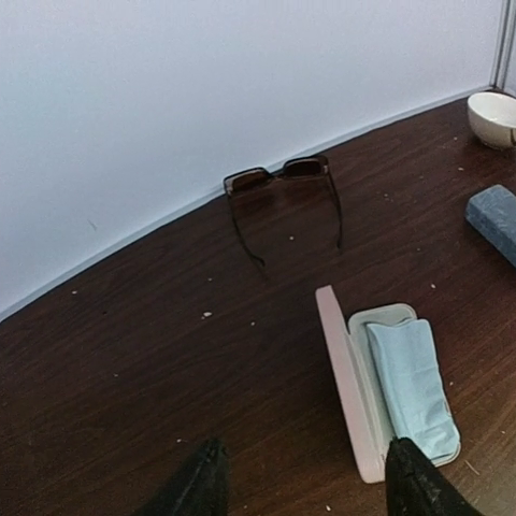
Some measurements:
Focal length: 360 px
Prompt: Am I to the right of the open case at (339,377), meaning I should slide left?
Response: No

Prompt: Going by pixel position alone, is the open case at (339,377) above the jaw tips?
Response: Yes.

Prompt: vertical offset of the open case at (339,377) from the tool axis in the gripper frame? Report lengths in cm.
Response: You'd move 8.9 centimetres down.

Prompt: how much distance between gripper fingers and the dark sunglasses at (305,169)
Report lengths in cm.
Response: About 43.9 centimetres straight-line.

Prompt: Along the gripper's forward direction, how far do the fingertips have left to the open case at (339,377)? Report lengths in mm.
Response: About 135 millimetres along the axis.

